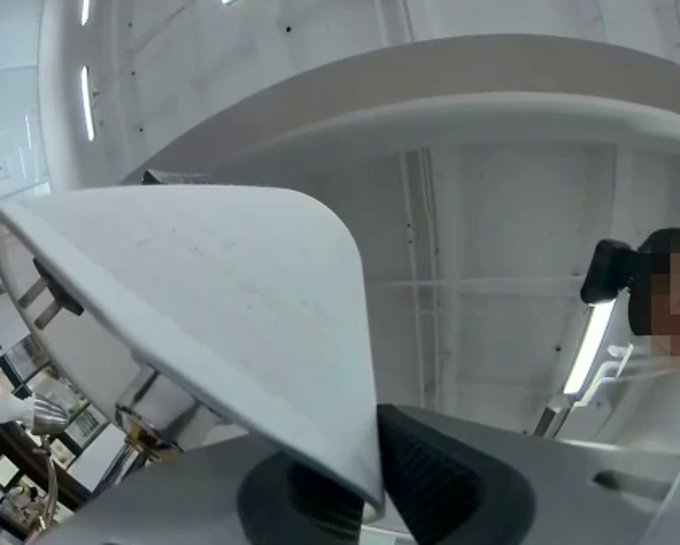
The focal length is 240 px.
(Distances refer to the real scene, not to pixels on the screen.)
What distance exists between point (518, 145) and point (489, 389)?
2.75 meters

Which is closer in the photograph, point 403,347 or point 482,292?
point 482,292

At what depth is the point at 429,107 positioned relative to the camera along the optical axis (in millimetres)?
761

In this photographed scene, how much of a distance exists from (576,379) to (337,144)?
2790 millimetres

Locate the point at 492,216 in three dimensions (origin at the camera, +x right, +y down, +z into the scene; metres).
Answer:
(1.294, -0.498, 1.842)

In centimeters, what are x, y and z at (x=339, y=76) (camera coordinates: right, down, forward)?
(-1.8, -72.2, 77.5)

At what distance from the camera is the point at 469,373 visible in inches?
100.17

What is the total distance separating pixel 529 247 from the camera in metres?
1.80

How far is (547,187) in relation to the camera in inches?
61.42

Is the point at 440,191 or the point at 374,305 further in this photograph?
the point at 374,305

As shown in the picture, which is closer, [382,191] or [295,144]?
[295,144]

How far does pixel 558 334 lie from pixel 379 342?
205.1 centimetres

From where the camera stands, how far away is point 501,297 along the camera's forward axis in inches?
81.37

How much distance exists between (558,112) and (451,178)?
119.6 centimetres

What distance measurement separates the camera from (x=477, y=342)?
2.35 meters

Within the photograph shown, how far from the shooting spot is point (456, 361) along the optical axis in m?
2.53

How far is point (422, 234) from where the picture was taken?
2093 millimetres
